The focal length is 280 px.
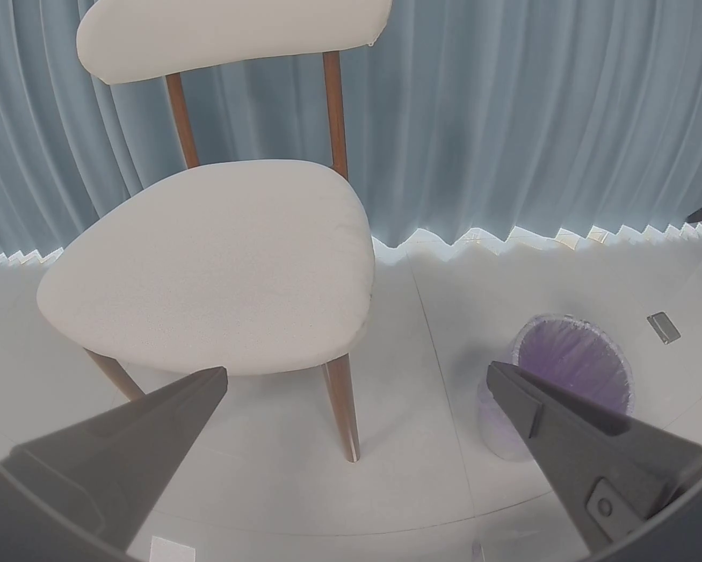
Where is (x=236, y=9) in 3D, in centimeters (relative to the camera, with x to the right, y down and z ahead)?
(-16.8, -37.6, 26.1)

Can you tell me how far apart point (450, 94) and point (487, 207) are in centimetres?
42.6

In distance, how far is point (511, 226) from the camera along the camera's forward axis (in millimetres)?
876

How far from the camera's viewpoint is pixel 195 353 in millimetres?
199

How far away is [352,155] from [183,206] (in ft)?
1.64

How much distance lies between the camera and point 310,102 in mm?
601

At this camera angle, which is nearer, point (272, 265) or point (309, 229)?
point (272, 265)

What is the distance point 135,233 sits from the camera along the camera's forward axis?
0.953 ft

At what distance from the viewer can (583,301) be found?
2.446 ft

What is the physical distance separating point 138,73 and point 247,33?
20.9cm

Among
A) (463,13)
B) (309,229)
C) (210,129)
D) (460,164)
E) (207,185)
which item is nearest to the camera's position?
(309,229)

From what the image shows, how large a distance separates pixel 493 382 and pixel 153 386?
0.77 meters

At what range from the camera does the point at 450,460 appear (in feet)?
1.65

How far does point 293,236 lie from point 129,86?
682 millimetres

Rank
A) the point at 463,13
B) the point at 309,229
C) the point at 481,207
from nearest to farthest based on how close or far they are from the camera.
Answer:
the point at 309,229 → the point at 463,13 → the point at 481,207

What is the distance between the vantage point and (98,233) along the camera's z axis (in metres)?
0.29

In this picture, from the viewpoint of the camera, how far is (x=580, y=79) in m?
0.53

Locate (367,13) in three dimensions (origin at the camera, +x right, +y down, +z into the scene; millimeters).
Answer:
(20, -320, 242)

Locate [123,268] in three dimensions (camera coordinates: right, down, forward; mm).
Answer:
(-244, -4, 249)

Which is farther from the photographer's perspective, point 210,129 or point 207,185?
point 210,129

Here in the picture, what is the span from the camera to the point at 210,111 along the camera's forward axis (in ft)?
1.93

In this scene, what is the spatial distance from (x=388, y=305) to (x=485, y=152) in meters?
0.54

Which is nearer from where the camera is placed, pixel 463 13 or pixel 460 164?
pixel 463 13
